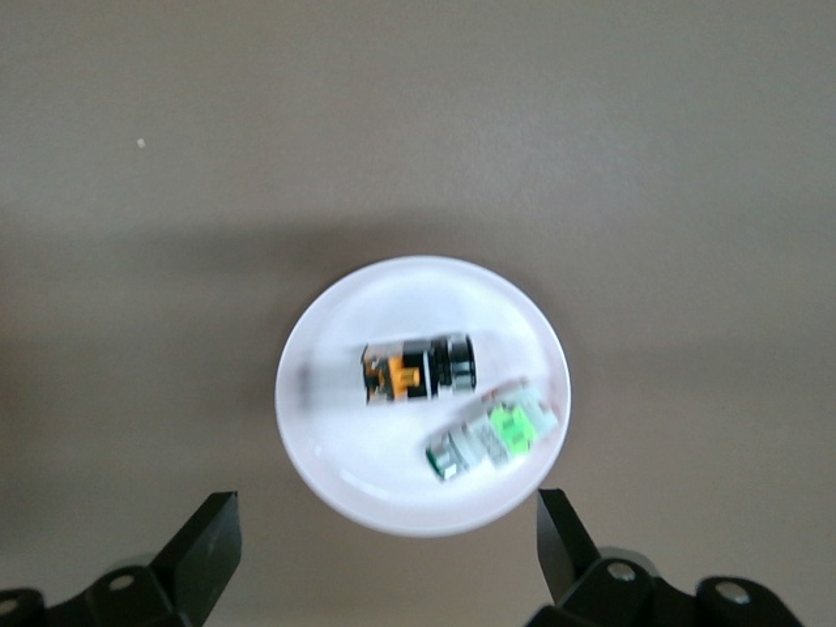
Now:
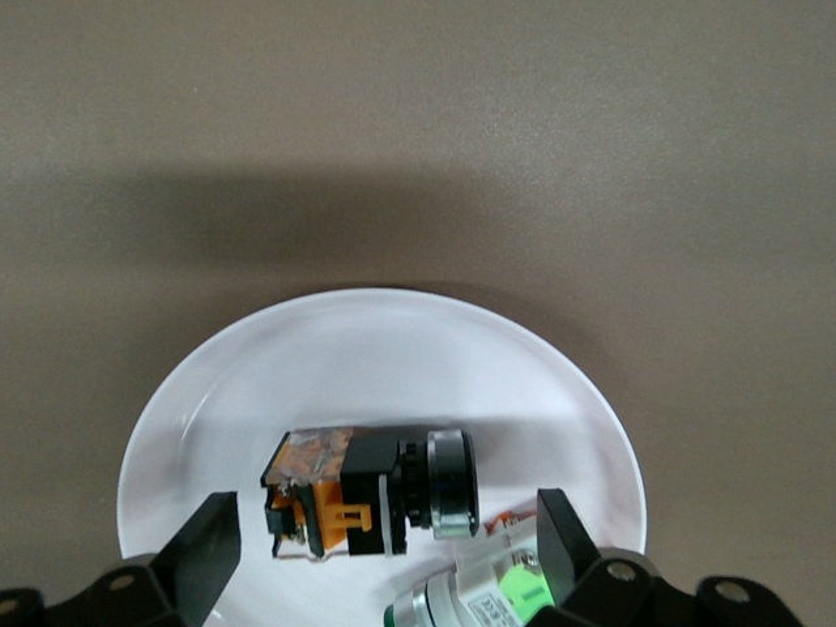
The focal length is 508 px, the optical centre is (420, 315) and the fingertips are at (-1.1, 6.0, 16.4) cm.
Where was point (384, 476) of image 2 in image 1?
[426, 352]
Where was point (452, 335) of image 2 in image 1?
[459, 283]
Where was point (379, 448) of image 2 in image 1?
[421, 342]
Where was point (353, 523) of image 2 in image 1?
[409, 381]
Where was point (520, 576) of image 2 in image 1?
[500, 413]
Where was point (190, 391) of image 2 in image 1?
[312, 324]
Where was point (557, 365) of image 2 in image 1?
[517, 299]
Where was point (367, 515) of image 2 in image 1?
[417, 375]
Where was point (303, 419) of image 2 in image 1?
[375, 337]
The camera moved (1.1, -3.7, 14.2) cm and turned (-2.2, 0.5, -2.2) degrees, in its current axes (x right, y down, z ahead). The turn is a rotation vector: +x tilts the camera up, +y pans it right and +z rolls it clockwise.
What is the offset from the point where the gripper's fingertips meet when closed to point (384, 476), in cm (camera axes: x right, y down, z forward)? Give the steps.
Same point in image 1: (426, 352)
Lens distortion: small
Without the rotation = (426, 352) rotated by (2.2, -0.5, 2.2) degrees = (421, 333)
Parallax in y = 333 - 476 = -143 px
Pixels from centre = 333 - 315 = 18 px
Depth = (focal length * move down - pixels from centre * move ahead) / parallax = (508 * (-3.7) - 18 * 14.2) / (-143) = (-1879.6 - 255.6) / (-143) = -2135.2 / (-143) = 14.9 cm
Right of the camera = (x - centre x) * depth / focal length = (384 - 420) * 14.9 / 508 = -1.1 cm
Down from the camera = (y - centre y) * depth / focal length = (476 - 315) * 14.9 / 508 = 4.7 cm
Offset = (right, down, depth) - fingertips = (-1.1, 4.7, 14.9) - (-1.1, 6.0, 16.4) = (0.0, -1.3, -1.5) cm
Would closing now pinch that exact spot? maybe
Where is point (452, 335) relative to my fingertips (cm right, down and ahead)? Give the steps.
Same point in image 1: (459, 283)
Lens distortion: small
Without the rotation = (459, 283) rotated by (2.2, -0.5, 2.2) degrees = (456, 265)
Parallax in y = 265 - 335 = -70 px
Pixels from centre = 265 - 315 = -50 px
Depth = (focal length * move down - pixels from centre * move ahead) / parallax = (508 * (-3.7) - (-50) * 14.2) / (-70) = (-1879.6 - (-710)) / (-70) = -1169.6 / (-70) = 16.7 cm
Right of the camera = (x - centre x) * depth / focal length = (452 - 420) * 16.7 / 508 = 1.1 cm
Down from the camera = (y - centre y) * depth / focal length = (335 - 315) * 16.7 / 508 = 0.7 cm
Offset = (right, down, depth) - fingertips = (1.1, 0.7, 16.7) - (-1.1, 6.0, 16.4) = (2.2, -5.3, 0.3) cm
Would closing now pinch that exact spot? no
